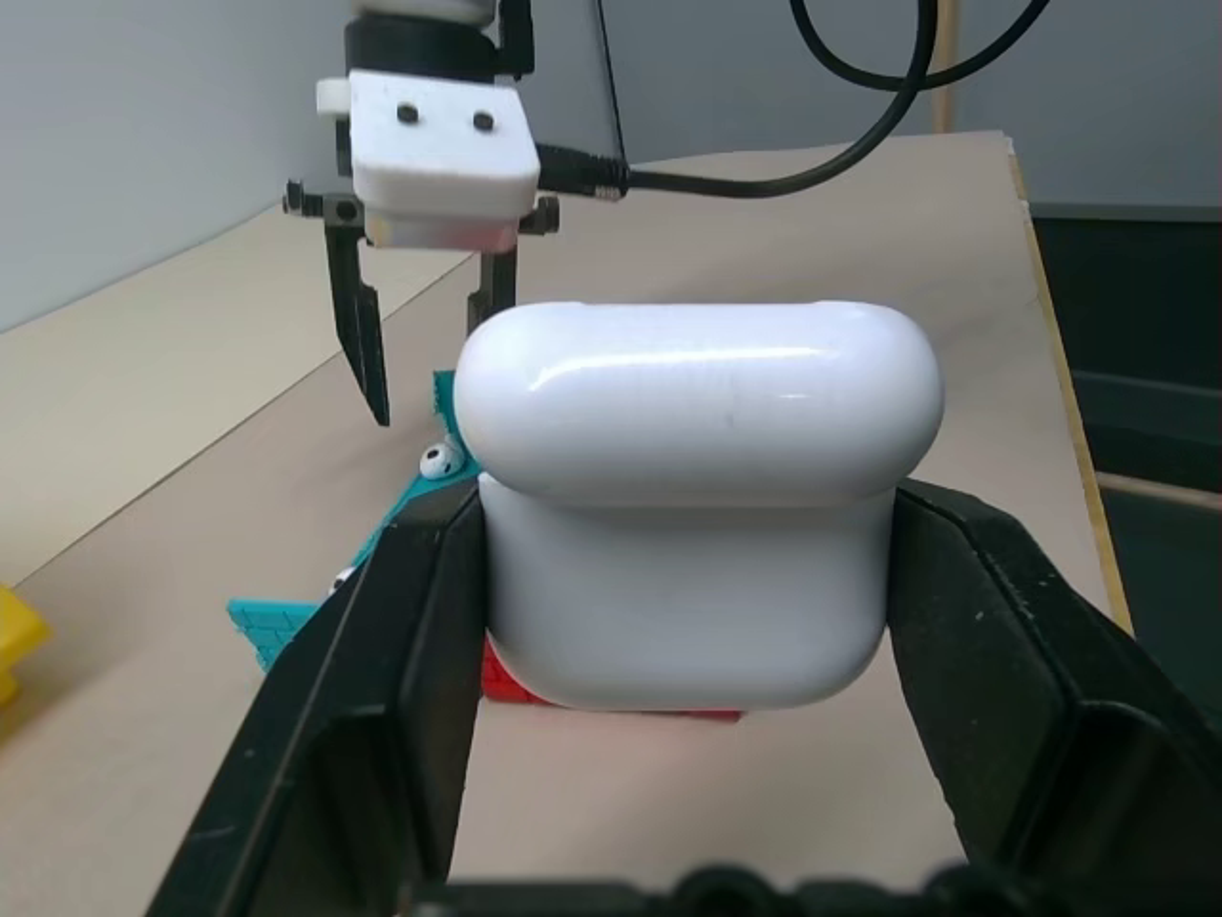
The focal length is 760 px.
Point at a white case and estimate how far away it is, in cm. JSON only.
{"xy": [695, 501], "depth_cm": 7.8}
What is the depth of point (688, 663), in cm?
8.9
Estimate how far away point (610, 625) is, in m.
0.09
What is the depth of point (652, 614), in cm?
8.7
